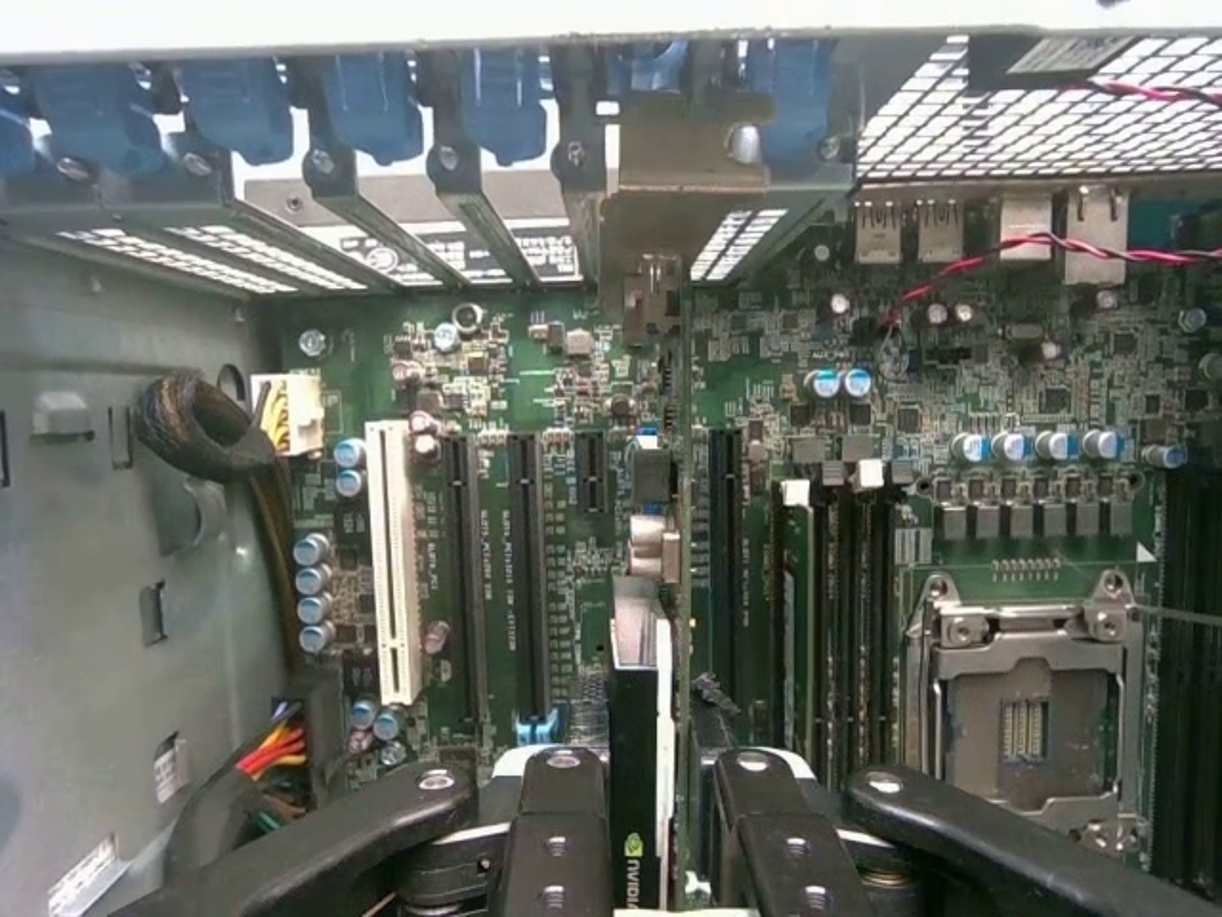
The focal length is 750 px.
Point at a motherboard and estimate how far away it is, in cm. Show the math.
Pixel: (930, 476)
Edges: (295, 482), (1159, 565)
Size in pixels = √((1159 - 295)² + (565 - 482)²) = 868 px
Real size ≈ 27.4 cm
Depth = focal length · real size / size in pixels = 750 · 27.4 / 868 = 23.7 cm
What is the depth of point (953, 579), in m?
0.236
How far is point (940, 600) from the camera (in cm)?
23.6
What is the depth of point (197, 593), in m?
0.197
